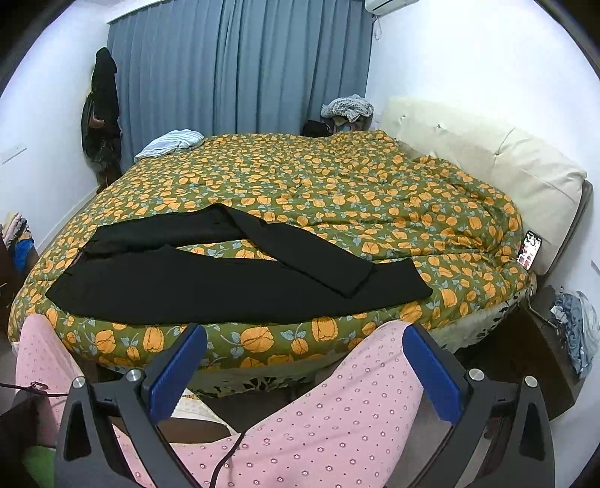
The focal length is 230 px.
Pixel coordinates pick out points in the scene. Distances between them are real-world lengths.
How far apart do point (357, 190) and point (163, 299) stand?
928 millimetres

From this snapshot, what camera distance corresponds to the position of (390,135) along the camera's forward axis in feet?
5.778

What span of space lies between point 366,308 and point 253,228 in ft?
1.301

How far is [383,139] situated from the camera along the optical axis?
1.593m

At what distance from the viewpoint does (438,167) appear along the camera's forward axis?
3.598ft

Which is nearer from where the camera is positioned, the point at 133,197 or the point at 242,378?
the point at 242,378

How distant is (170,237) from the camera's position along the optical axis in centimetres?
56.3

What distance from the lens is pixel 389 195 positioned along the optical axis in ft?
3.363

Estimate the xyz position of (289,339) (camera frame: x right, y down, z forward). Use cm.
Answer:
(-2.6, 17.9, 44.8)

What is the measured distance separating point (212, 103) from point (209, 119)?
0.204 m

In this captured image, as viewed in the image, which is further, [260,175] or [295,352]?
[260,175]

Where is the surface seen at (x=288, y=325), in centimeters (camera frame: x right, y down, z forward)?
(-2.9, 15.2, 46.1)

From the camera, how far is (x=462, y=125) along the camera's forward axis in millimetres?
963

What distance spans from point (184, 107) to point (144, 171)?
165.5 centimetres

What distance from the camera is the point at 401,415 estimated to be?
0.850 feet

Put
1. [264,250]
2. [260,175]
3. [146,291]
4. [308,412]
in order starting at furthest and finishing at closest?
[260,175] > [264,250] > [146,291] > [308,412]

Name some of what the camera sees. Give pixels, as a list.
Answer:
- dark bedside table (540, 338)

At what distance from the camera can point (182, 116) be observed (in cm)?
209.6
